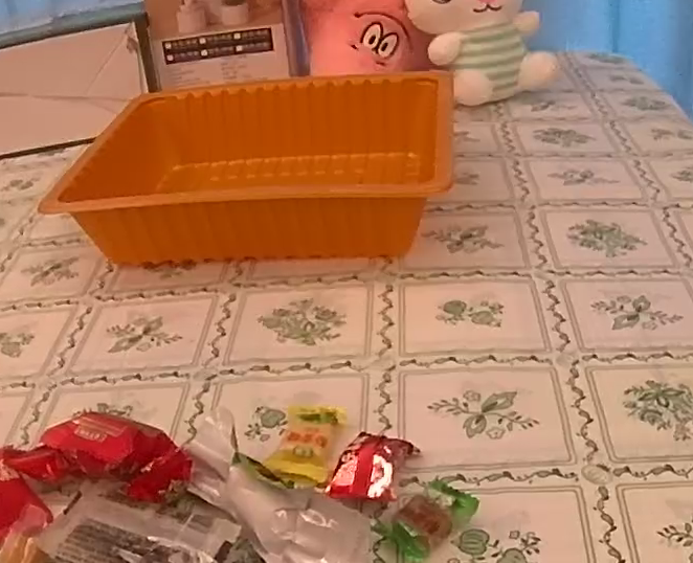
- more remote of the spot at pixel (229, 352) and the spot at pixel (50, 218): The spot at pixel (50, 218)
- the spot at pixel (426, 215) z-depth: 56.8 centimeters
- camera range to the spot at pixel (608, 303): 46.2 centimeters
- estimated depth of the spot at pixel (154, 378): 44.4 centimeters
